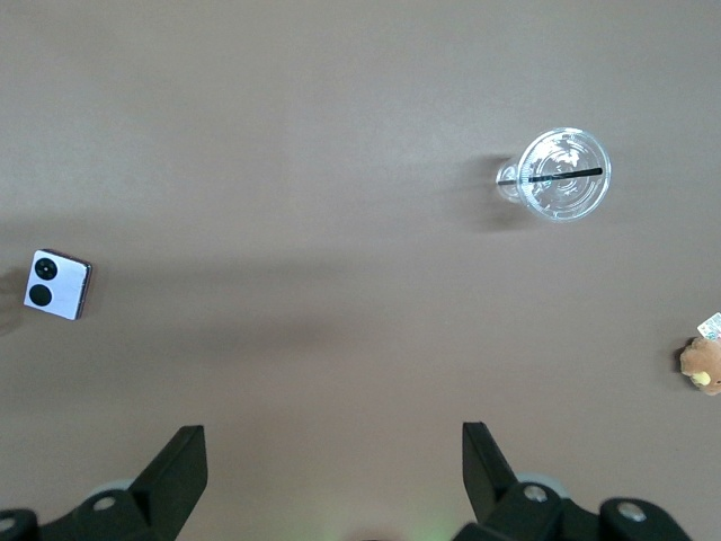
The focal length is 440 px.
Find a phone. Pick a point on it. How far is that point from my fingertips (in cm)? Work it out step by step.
Where the fingertips would meet: pixel (334, 431), depth ≈ 16.4 cm
Phone: pixel (56, 283), depth ≈ 60.7 cm
Forward = object depth − fingertip depth = 60.7 − 16.4 = 44.3 cm
Right of the fingertips ≈ -42.0 cm
Down from the fingertips ≈ -4.4 cm
Straight-line distance = √(forward² + right² + down²) = √(44.3² + (-42.0)² + (-4.4)²) = 61.2 cm
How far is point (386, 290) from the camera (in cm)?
61.9
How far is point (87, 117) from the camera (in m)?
0.587
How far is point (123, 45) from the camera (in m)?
0.570
